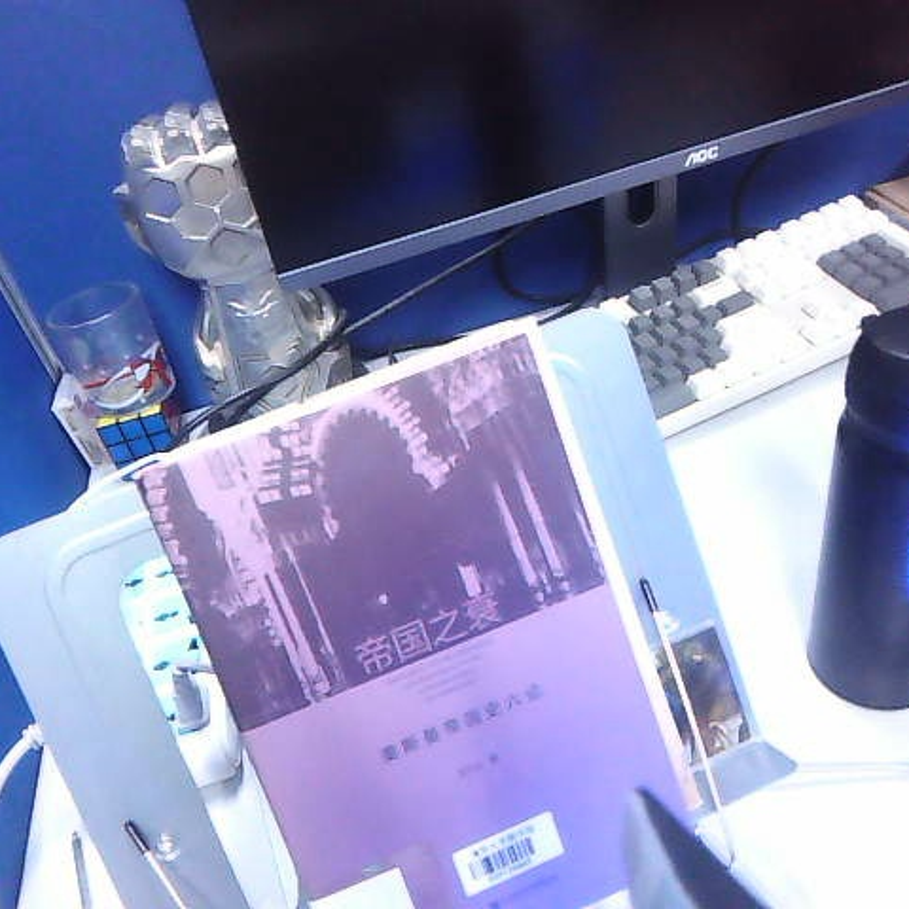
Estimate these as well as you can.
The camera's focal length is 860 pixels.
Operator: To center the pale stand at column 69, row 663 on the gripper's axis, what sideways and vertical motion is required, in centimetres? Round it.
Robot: Left: 11 cm, down: 15 cm
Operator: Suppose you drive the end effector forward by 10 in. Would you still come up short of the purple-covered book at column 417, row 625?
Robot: No
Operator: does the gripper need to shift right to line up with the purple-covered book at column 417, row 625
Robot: Yes
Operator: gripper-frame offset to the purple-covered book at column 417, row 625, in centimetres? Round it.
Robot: Right: 2 cm, down: 13 cm, forward: 18 cm
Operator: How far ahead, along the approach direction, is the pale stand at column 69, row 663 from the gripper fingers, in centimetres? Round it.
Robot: About 18 cm
